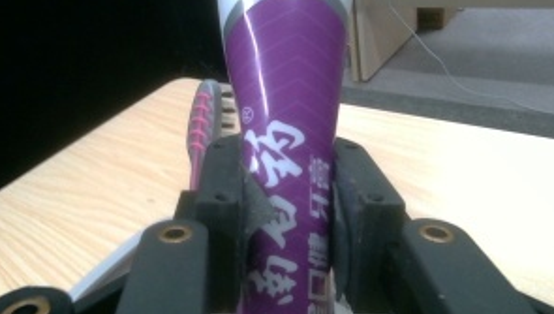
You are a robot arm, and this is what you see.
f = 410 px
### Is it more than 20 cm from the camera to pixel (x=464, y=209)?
yes

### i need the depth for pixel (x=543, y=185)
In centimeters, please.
30.8 cm

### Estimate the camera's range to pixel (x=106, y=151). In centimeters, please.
44.9 cm

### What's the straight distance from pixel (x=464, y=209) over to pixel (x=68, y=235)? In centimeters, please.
32.1 cm

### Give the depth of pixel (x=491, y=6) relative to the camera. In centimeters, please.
134.7 cm

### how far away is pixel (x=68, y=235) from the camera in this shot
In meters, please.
0.348 m

